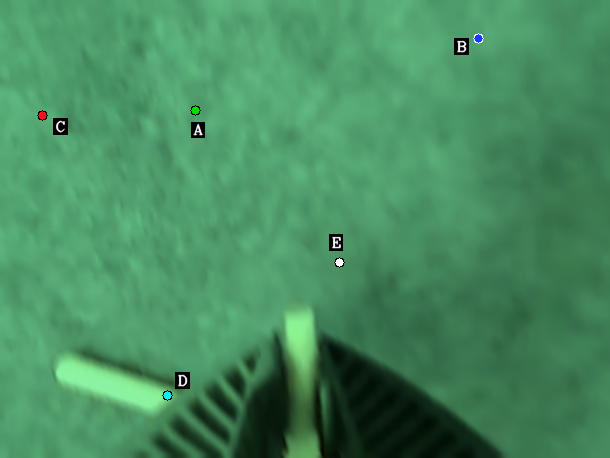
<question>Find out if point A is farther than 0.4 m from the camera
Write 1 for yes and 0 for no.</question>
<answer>0</answer>
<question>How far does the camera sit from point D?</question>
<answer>0.158 m</answer>
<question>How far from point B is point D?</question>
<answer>0.095 m</answer>
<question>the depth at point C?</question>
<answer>0.149 m</answer>
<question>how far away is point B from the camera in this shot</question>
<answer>0.160 m</answer>
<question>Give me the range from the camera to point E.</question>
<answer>0.161 m</answer>
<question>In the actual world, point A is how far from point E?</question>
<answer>0.041 m</answer>
